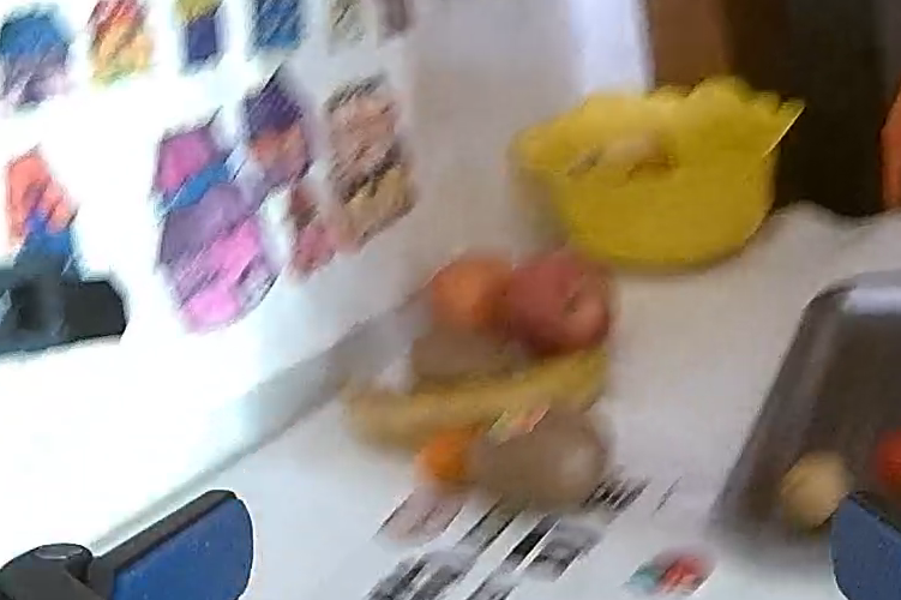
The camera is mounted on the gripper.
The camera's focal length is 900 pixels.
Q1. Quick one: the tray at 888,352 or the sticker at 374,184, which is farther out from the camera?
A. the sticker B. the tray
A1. A.

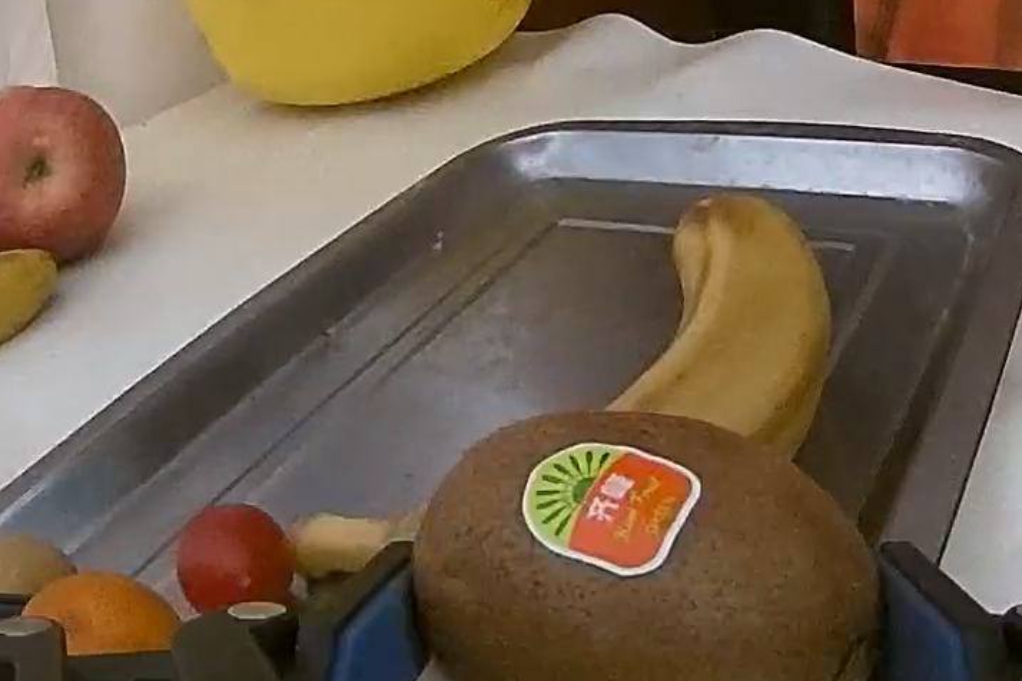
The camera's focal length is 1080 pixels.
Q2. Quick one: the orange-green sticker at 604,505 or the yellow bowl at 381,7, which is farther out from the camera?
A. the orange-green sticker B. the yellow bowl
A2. B.

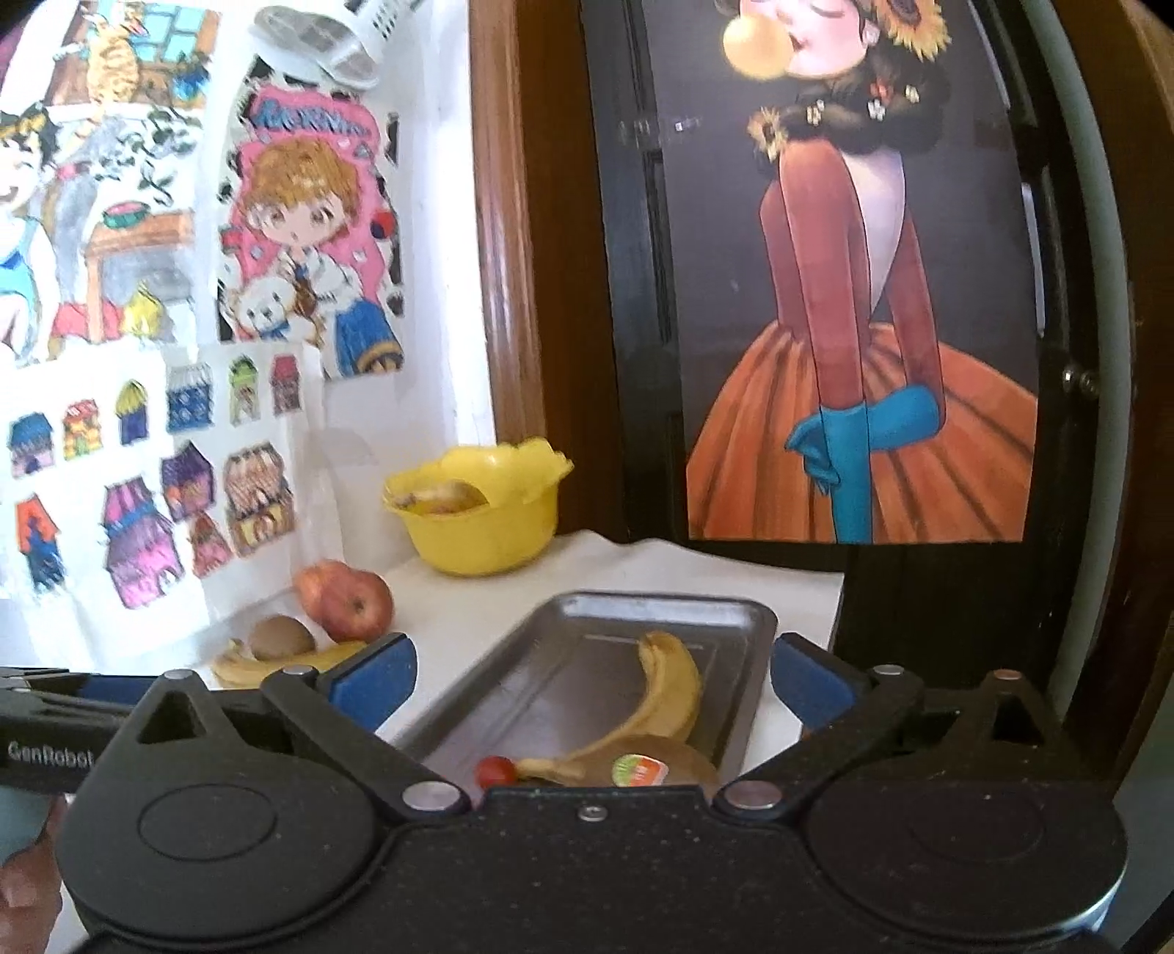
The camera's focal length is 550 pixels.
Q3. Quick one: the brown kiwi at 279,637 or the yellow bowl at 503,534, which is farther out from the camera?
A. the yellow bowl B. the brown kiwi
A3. A.

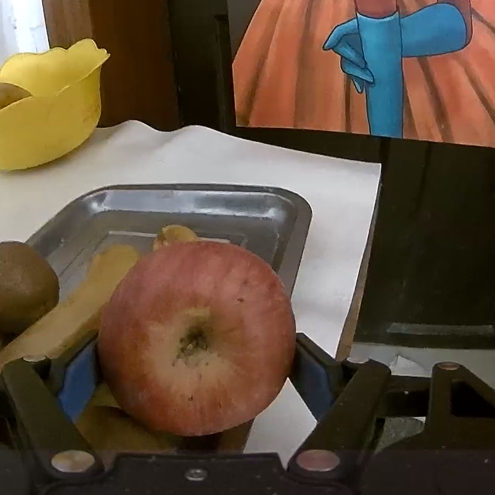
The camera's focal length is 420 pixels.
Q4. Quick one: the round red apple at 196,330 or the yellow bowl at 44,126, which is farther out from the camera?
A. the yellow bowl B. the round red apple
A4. A.

